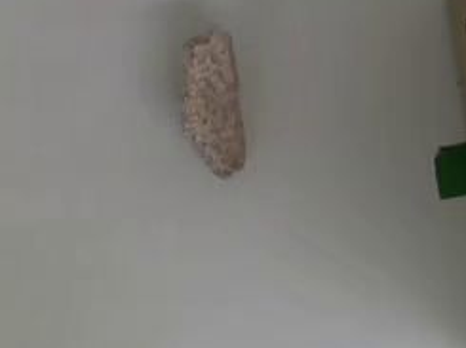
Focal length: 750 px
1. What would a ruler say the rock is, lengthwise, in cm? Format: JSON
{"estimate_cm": 7}
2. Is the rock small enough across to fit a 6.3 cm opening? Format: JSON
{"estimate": true}
